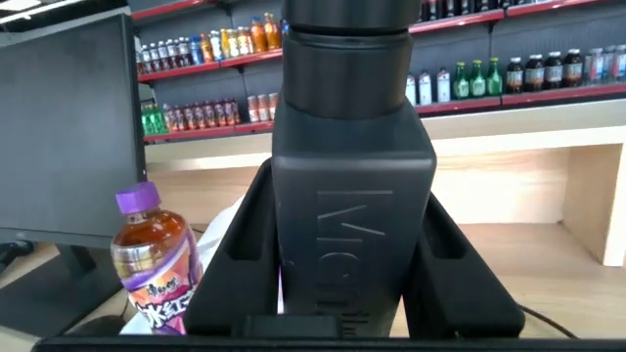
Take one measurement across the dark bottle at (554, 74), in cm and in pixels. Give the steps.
Physical size ~ 16.3 cm
Endpoints: (554, 52), (554, 88)
Size in the image = 88 - 52 = 36 px
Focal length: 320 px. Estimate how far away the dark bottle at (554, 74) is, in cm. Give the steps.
Distance from the camera = focal length * physical size / size in the image = 320 * 16.3 / 36 = 144.9 cm
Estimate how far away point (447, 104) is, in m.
1.64
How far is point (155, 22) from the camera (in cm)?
193.4
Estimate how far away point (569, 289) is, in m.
0.35
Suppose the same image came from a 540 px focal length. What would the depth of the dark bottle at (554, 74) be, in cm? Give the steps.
Distance from the camera = focal length * physical size / size in the image = 540 * 16.3 / 36 = 244.5 cm
